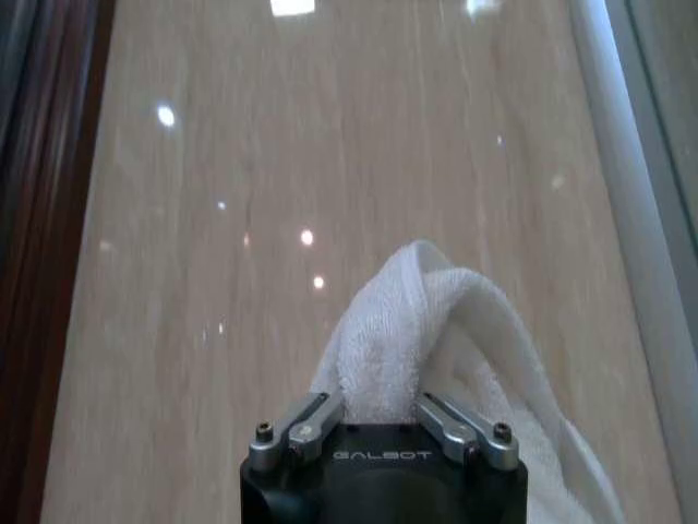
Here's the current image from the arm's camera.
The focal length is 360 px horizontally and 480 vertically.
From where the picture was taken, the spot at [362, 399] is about 17cm away.
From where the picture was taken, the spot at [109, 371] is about 27cm away.
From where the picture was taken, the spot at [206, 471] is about 26cm away.
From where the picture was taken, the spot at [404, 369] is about 17cm away.
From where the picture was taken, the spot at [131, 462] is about 26cm away.
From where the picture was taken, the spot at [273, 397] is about 27cm away.
